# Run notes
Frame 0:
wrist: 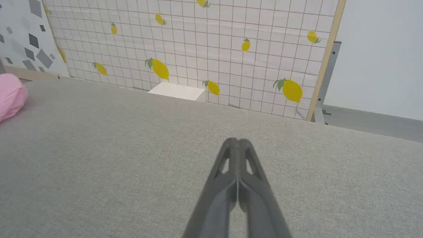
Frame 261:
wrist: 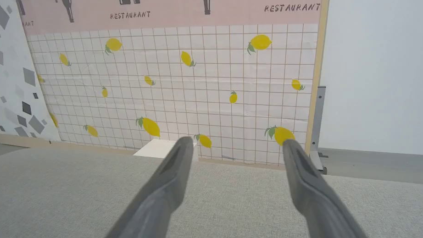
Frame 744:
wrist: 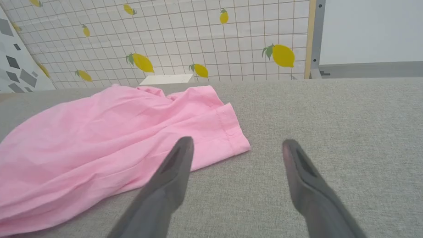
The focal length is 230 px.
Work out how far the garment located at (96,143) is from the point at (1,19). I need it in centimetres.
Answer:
Roughly 126.5 centimeters.
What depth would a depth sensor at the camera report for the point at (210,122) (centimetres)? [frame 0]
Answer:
It's 40.2 centimeters away.
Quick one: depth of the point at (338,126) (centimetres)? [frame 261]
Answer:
It's roughly 95.8 centimeters from the lens.
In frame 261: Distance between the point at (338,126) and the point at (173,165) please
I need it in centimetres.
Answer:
It comes to 104.3 centimeters.
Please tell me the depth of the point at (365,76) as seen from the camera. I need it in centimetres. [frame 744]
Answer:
Estimated at 96.3 centimeters.
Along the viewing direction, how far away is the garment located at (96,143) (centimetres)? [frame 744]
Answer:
24.1 centimeters from the camera.
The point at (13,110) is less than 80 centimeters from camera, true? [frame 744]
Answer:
yes
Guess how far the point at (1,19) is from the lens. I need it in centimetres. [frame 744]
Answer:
Looks like 106.1 centimeters.
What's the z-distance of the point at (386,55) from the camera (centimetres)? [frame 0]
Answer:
Around 85.0 centimeters.
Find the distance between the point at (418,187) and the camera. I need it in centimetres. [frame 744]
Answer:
The camera is 17.3 centimeters from the point at (418,187).
